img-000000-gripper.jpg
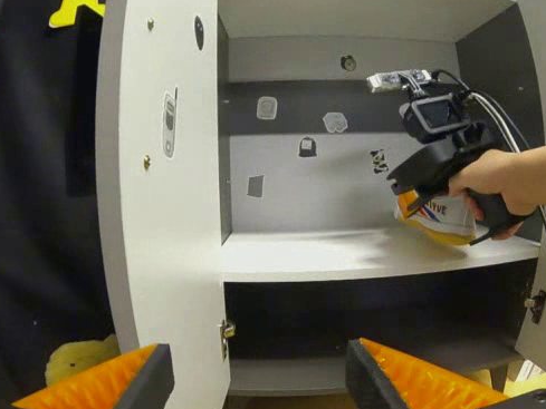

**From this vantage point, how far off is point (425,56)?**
65.3 centimeters.

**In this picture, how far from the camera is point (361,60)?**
65.9 centimeters.

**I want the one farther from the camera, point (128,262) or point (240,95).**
Point (240,95).

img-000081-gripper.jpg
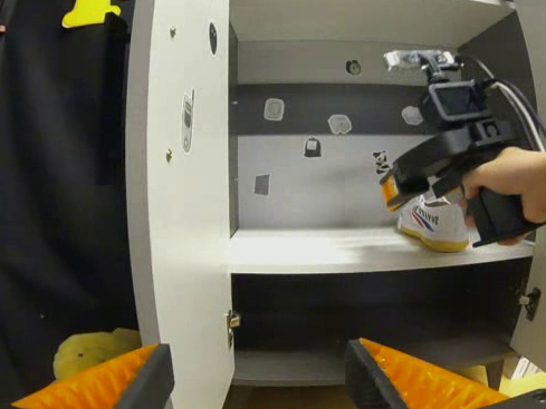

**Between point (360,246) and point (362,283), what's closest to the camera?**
Point (360,246).

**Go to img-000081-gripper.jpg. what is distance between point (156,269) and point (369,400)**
15.0 centimeters.

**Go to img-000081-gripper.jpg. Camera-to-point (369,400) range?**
11.2 centimeters.

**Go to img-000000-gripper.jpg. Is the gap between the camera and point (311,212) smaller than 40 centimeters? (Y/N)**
N.

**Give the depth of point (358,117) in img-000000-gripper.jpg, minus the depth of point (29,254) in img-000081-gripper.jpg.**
-10.7 centimeters.

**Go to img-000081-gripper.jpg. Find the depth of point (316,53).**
68.3 centimeters.

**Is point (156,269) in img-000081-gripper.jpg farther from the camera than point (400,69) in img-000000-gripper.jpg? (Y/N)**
N.

